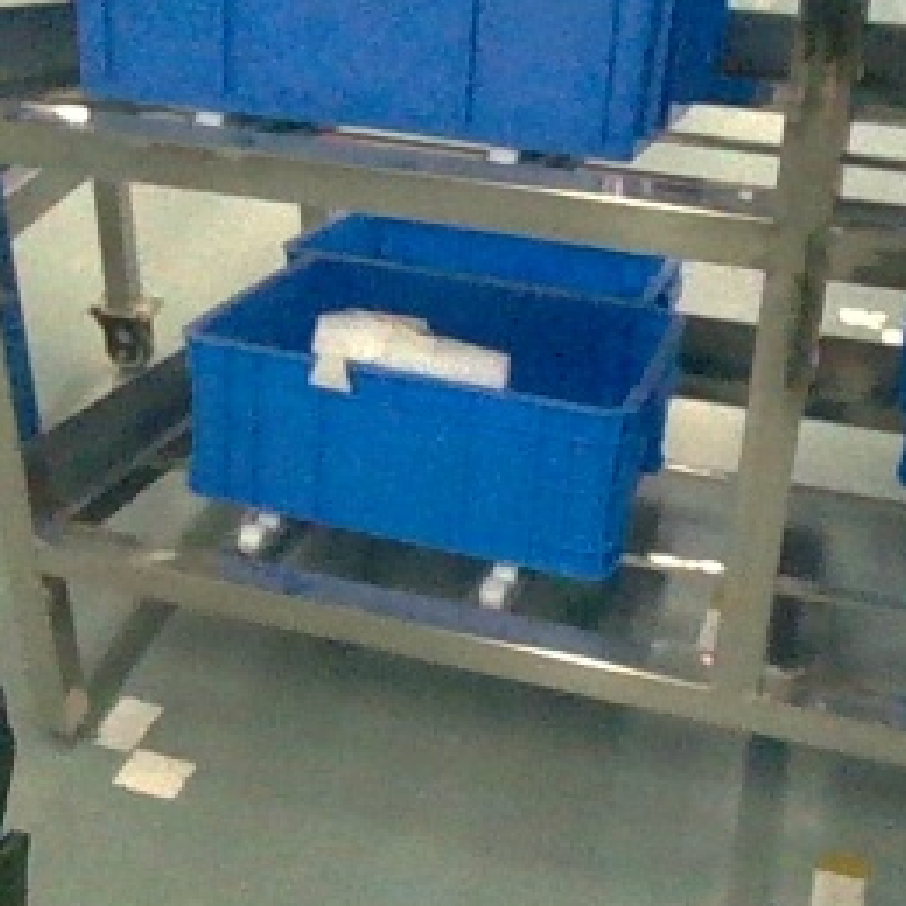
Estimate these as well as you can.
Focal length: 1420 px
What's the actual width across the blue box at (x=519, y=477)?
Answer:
0.41 m
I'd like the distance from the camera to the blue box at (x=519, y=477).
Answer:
1.24 m
